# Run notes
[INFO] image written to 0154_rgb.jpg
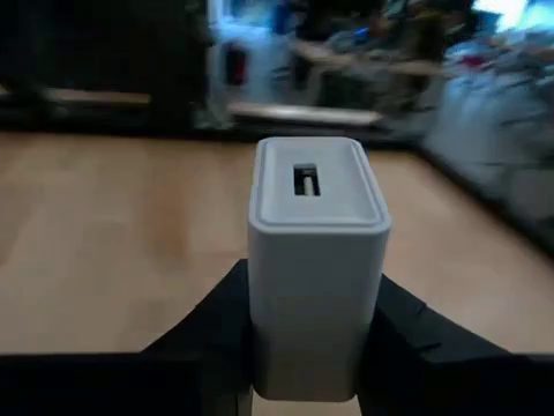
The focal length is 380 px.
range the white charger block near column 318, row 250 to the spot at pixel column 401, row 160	49cm
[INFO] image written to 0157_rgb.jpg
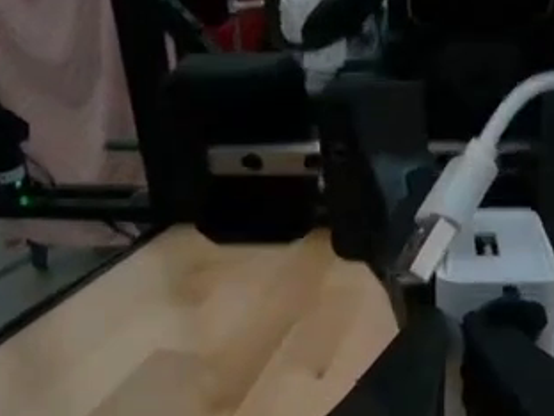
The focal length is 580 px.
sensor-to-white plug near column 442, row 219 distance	11cm
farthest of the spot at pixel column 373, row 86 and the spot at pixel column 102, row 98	the spot at pixel column 102, row 98
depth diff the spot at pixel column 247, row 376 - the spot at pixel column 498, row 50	20cm
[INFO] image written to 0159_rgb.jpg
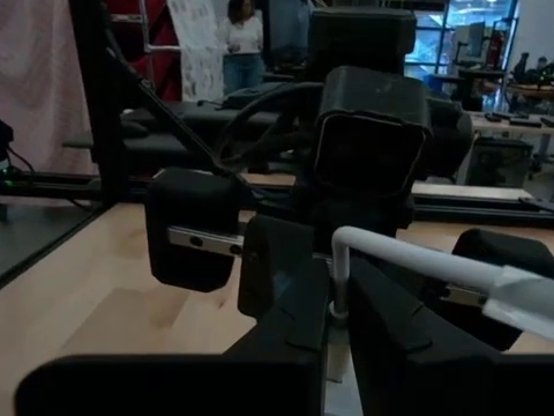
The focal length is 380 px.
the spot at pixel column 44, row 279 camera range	36cm
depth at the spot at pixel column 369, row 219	16cm
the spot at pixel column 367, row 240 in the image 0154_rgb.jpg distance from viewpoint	6cm
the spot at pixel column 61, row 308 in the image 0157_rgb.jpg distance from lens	48cm
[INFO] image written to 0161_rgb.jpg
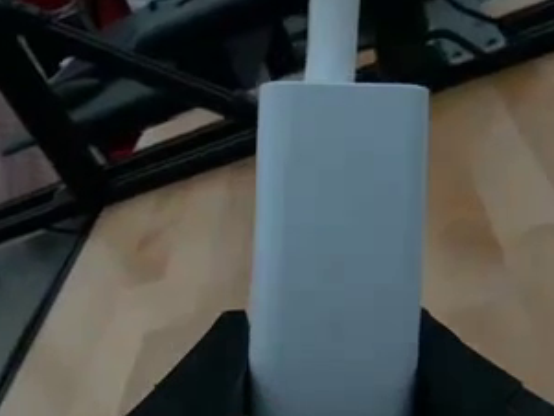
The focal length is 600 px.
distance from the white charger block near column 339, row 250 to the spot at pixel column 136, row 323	38cm
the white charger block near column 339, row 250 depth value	8cm
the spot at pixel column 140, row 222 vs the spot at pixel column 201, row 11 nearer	the spot at pixel column 140, row 222
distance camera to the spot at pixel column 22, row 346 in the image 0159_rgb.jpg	29cm
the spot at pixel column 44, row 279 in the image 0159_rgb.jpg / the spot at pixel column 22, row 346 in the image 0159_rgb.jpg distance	8cm
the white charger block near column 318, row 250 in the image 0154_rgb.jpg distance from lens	6cm
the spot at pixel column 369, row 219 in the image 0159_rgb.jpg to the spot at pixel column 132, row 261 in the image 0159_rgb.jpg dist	29cm
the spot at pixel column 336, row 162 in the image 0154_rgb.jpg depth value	8cm
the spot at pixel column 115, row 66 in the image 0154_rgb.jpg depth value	46cm
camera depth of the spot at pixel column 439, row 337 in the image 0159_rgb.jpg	6cm
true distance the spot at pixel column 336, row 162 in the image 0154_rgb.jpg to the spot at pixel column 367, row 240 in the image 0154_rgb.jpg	2cm
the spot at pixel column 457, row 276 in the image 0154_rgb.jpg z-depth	31cm
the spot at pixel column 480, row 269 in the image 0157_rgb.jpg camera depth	10cm
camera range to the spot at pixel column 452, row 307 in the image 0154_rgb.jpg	28cm
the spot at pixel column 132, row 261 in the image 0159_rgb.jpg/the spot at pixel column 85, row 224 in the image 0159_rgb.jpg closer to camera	the spot at pixel column 132, row 261 in the image 0159_rgb.jpg
